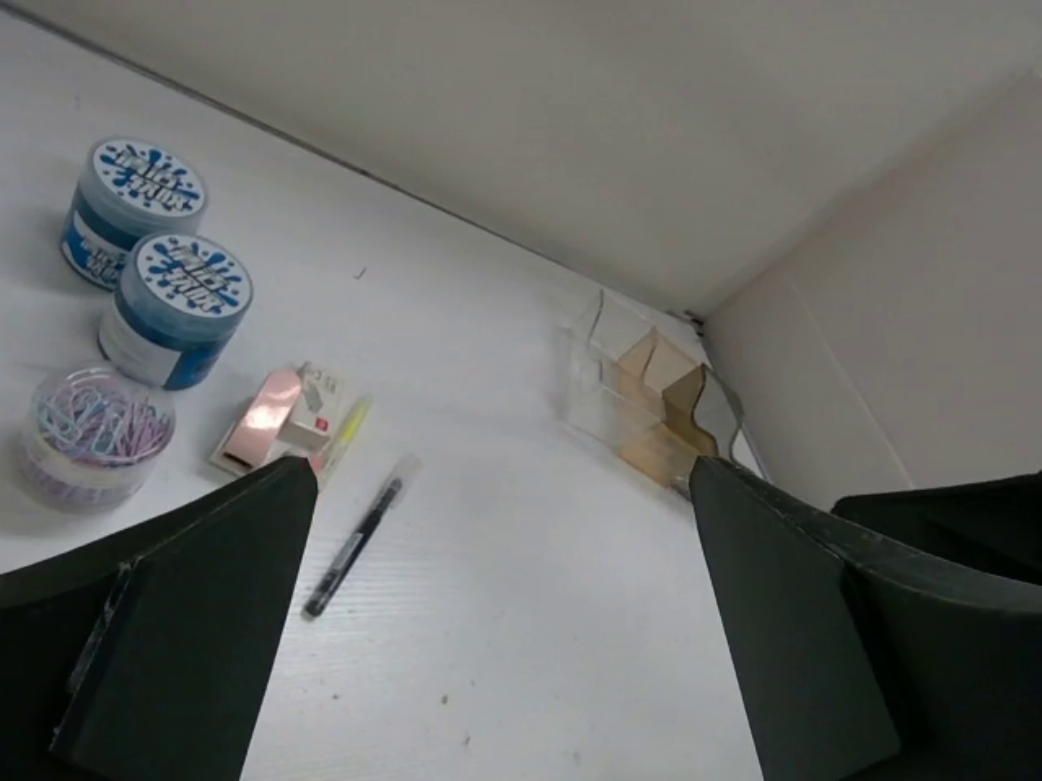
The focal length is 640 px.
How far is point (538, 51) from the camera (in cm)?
59.7
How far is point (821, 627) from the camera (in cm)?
8.7
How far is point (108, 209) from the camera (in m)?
0.346
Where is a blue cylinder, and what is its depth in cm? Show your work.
Position in the image: (139, 191)
Opposite edges: (109, 288), (159, 147)
Apparent size = √((159 − 109)² + (288 − 147)²) = 150 px
Real size ≈ 9.0 cm
Depth = focal length × real size ÷ apparent size = 640 × 9.0 ÷ 150 = 38.4 cm
